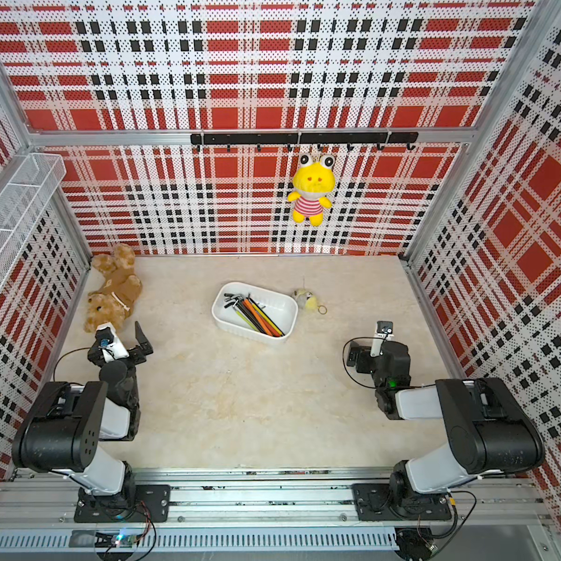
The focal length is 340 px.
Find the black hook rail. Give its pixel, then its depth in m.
(289, 139), 0.904 m
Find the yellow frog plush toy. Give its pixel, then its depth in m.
(313, 179), 0.930 m
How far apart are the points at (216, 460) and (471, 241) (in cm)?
90.8
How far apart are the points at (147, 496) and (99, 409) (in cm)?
37.7
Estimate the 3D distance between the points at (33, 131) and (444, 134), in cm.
108.1
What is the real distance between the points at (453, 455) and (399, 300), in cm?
68.7
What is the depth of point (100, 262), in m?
1.124
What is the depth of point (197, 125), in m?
0.908
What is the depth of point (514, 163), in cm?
82.3
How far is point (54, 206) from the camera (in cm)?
105.8
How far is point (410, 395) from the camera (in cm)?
65.3
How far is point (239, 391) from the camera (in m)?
0.918
